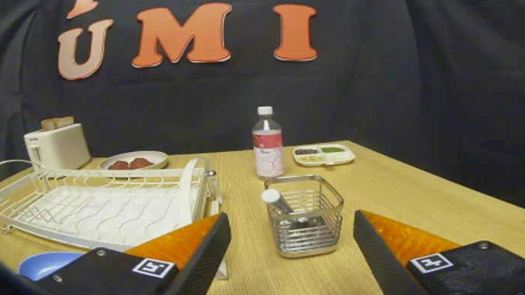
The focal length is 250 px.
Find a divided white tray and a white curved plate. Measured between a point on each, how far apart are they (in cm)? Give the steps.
Divided white tray: pixel (324, 154), depth ~ 64.2 cm
White curved plate: pixel (150, 156), depth ~ 68.6 cm
Gap in the image plane ~ 51.3 cm
Depth gap = 68.6 - 64.2 = 4.4 cm
Distance = sqrt(gap in the image plane**2 + depth gap**2) = sqrt(51.3**2 + 4.4**2) = 51.5 cm
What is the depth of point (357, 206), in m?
0.371
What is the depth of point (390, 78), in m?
0.893
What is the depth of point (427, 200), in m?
0.354
